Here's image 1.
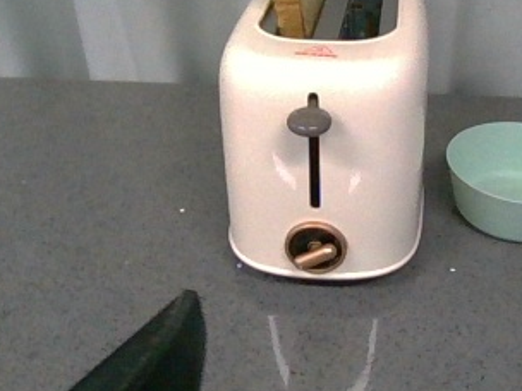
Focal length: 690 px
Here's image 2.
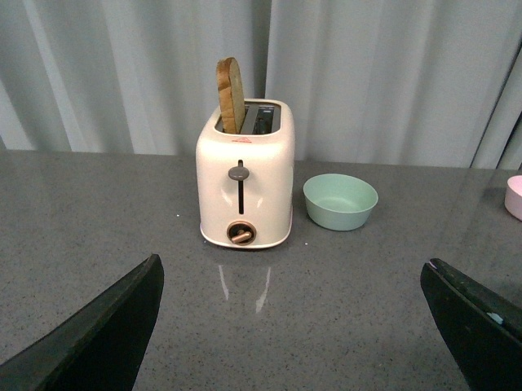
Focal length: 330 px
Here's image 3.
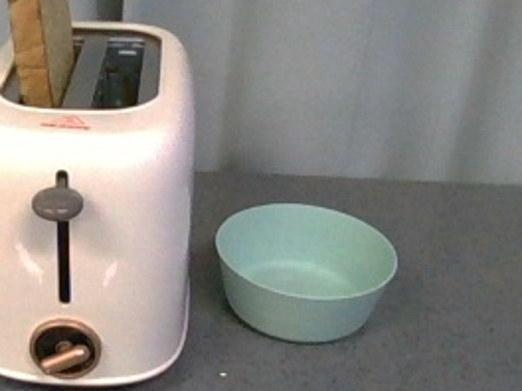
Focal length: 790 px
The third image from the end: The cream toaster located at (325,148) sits 39.5 cm from the camera.
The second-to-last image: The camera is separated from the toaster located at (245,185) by 39.9 cm.
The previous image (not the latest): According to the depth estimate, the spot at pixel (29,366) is 5.9 cm from the camera.
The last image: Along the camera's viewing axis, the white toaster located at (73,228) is 38.5 cm out.
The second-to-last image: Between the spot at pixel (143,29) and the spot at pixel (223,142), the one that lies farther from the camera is the spot at pixel (143,29).
